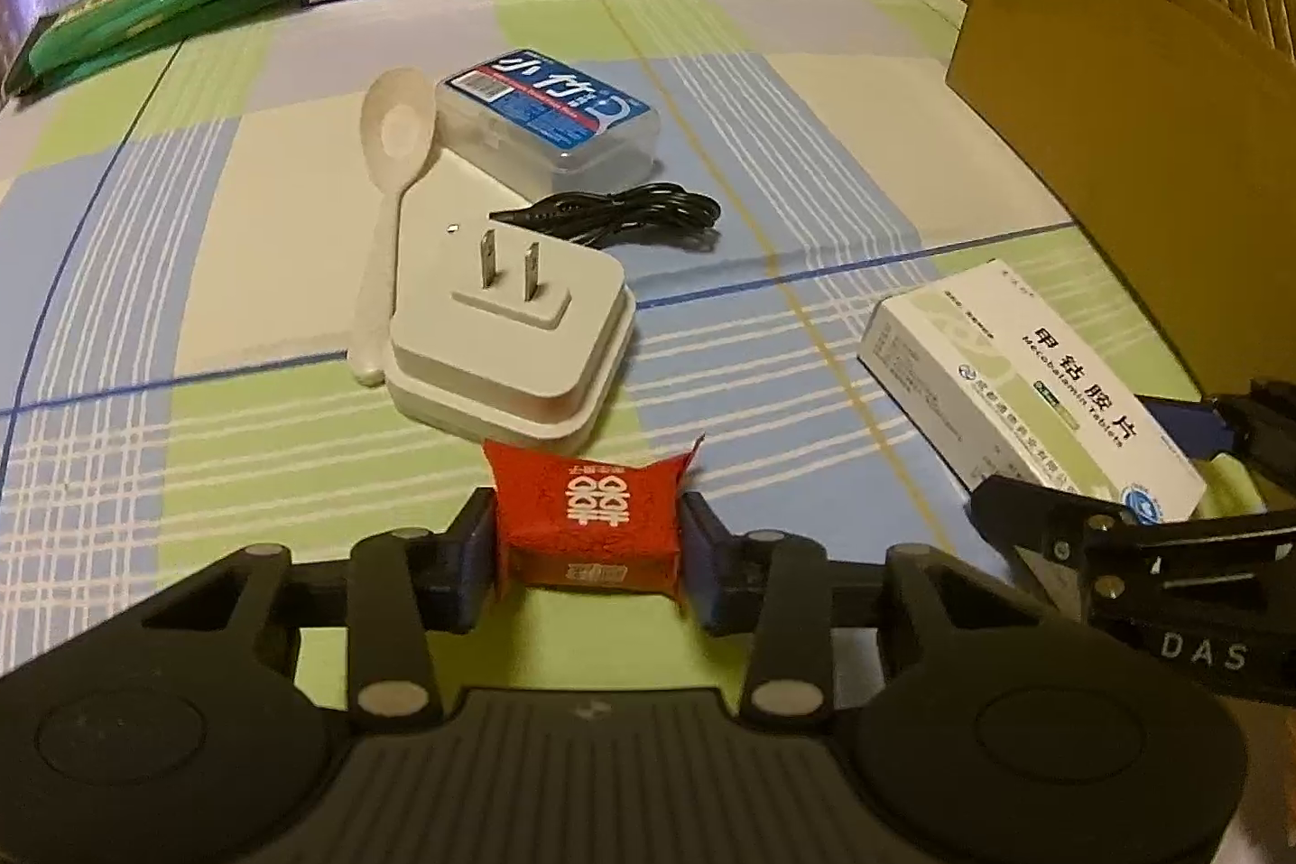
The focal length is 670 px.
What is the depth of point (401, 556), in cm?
9.4
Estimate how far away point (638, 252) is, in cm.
24.2
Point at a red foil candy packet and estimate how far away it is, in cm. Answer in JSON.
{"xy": [574, 521], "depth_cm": 14.0}
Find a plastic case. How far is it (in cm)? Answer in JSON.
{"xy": [533, 121], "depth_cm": 24.2}
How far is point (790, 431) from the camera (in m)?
0.196
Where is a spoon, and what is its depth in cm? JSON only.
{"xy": [398, 113], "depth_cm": 27.6}
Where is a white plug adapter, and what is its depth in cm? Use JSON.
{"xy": [508, 346], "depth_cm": 17.7}
